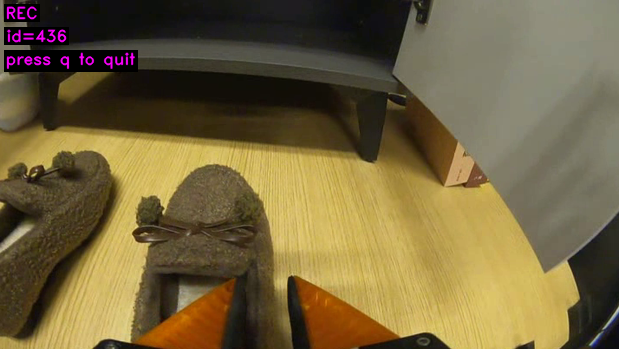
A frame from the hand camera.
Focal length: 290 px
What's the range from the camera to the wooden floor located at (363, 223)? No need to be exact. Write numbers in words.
thirty centimetres

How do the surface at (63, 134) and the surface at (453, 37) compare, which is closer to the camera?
the surface at (453, 37)

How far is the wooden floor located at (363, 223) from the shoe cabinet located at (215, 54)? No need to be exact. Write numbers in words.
twenty-six centimetres

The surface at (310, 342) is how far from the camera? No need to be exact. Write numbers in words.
nine centimetres

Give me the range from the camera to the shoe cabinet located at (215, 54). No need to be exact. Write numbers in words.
twenty-five centimetres

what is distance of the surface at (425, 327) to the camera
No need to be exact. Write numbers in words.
twenty-one centimetres

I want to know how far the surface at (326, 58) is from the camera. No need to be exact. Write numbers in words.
twenty-nine centimetres

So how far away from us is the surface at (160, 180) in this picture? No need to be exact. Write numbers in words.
twenty-eight centimetres

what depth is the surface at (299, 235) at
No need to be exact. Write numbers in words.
twenty-seven centimetres

